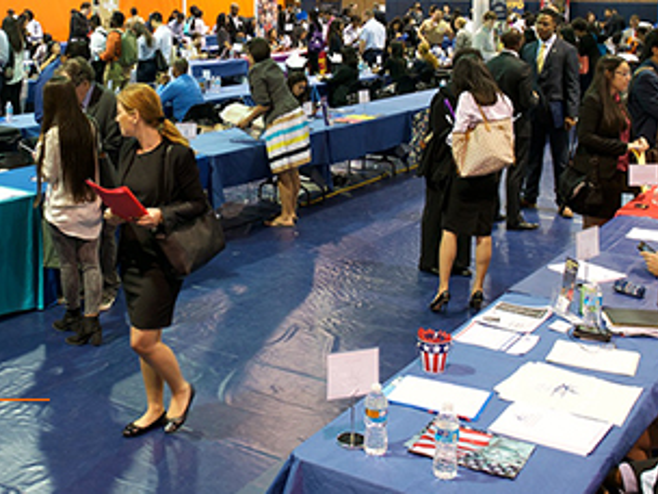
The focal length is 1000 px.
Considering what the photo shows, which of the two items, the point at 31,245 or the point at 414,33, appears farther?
the point at 414,33

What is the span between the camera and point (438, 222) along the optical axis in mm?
5942

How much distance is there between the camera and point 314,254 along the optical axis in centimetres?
662

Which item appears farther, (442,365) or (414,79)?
(414,79)

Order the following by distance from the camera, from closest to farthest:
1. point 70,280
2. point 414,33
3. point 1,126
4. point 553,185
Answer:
point 70,280, point 1,126, point 553,185, point 414,33

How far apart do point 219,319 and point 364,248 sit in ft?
5.90

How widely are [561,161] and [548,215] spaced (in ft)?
1.36

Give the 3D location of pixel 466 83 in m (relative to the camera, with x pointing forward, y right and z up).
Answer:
(5.03, 0.67, 0.80)

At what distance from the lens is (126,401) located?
4.19 metres

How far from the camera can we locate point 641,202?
561 cm

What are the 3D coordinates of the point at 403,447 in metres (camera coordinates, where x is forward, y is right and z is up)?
(2.59, 0.19, -0.51)

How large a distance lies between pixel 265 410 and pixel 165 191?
3.62ft

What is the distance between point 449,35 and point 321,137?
34.2ft

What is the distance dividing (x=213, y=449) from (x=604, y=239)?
216cm

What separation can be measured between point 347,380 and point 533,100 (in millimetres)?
4411

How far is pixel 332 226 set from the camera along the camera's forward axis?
7.40 metres

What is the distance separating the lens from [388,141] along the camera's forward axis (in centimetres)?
894

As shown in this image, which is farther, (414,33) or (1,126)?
(414,33)

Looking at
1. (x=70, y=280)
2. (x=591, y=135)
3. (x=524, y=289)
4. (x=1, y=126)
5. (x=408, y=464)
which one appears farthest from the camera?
(x=1, y=126)

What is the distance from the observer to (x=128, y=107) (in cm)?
354

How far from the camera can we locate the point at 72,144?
427 centimetres

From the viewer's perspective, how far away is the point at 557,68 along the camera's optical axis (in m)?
7.46

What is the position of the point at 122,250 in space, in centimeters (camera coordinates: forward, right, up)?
(359, -75, -1)
